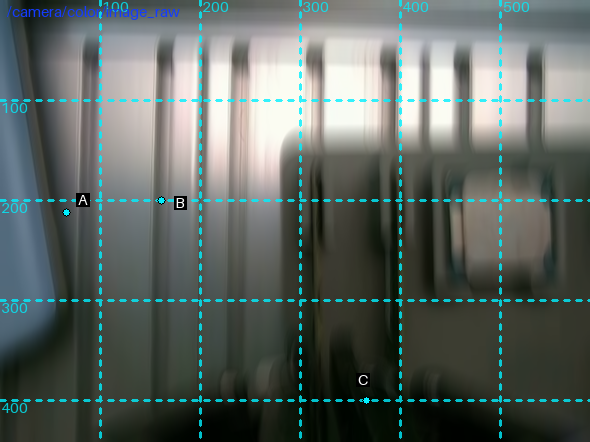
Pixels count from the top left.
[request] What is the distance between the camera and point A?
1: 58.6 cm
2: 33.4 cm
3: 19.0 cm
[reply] 3
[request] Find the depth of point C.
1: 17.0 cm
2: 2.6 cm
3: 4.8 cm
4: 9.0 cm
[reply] 4
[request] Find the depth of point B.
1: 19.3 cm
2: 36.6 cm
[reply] 1
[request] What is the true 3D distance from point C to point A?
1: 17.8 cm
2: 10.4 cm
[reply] 1
